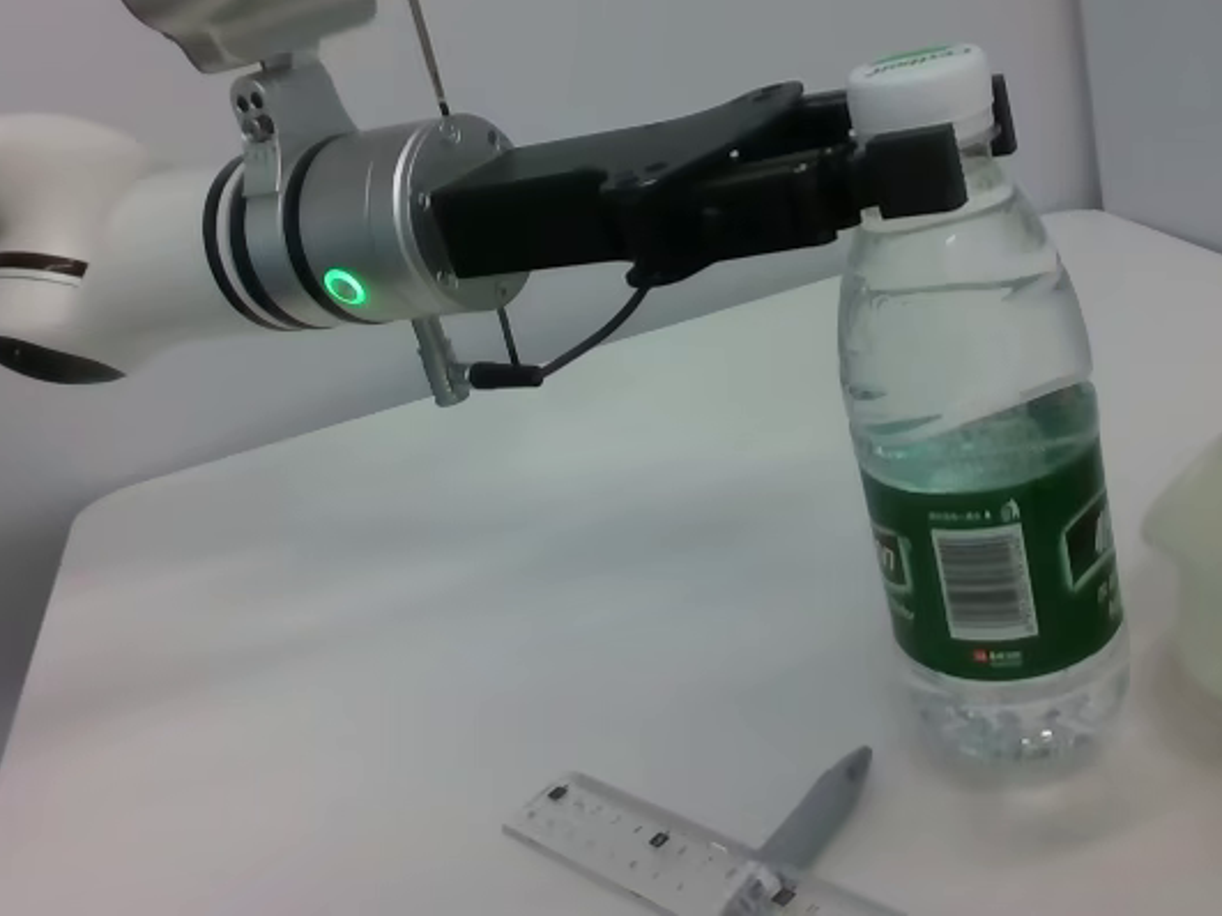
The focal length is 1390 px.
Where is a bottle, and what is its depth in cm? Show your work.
Location: (965, 350)
Endpoints: (921, 52), (1022, 763)
Apparent size = sqrt((1022 - 921)^2 + (763 - 52)^2) = 718 px
True size ≈ 19.2 cm
Depth = focal length * true size / apparent size = 1390 * 19.2 / 718 = 37.2 cm
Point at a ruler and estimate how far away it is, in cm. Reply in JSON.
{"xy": [638, 848], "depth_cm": 40.0}
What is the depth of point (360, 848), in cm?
42.9
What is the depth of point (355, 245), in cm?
38.4
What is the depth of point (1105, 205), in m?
0.819
